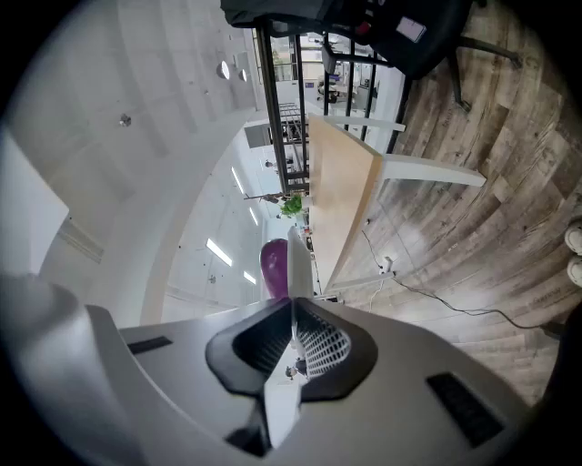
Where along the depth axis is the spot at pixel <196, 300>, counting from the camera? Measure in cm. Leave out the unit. 266.3
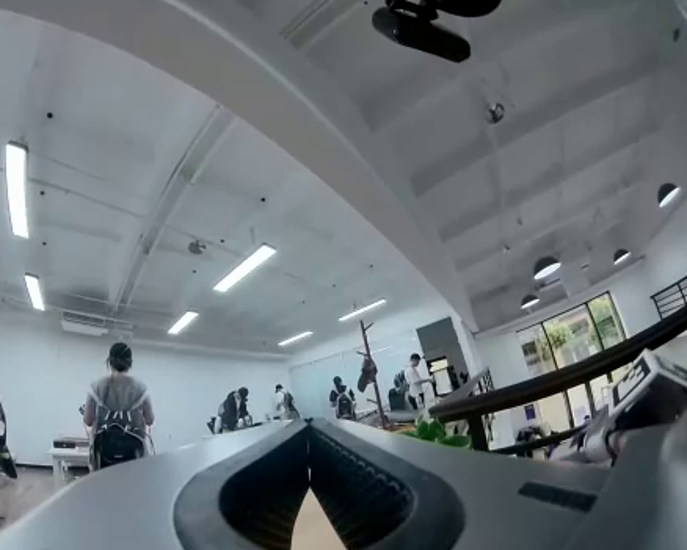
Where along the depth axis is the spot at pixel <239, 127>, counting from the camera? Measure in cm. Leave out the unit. 208.0
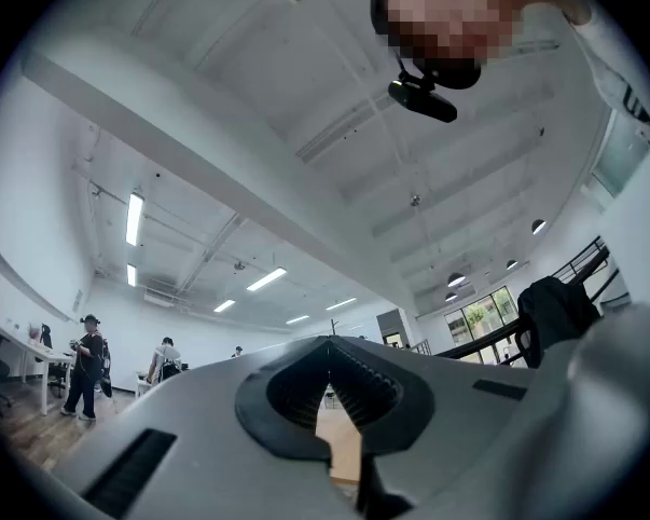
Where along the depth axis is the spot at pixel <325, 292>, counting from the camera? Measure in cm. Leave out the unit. 647.0
